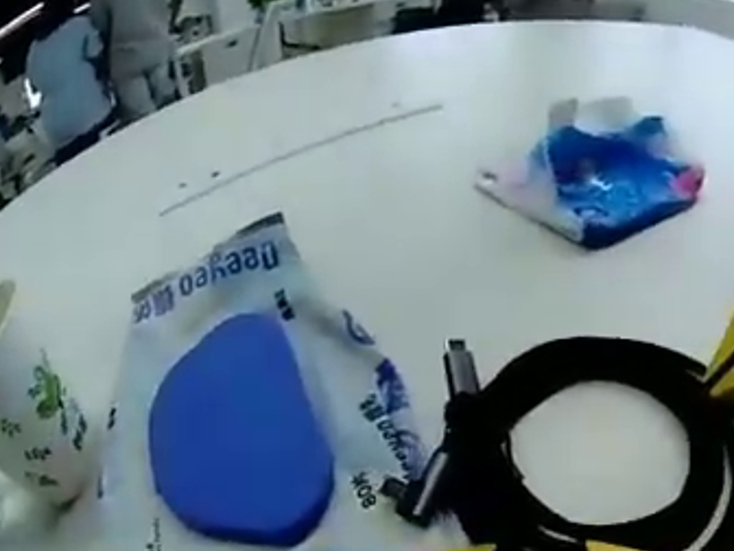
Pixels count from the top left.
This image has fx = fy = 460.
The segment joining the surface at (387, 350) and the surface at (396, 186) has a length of 15.3 cm.
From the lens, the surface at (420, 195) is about 30.2 cm away.
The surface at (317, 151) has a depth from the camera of 40.4 cm.
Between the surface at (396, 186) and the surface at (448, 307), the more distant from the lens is the surface at (396, 186).
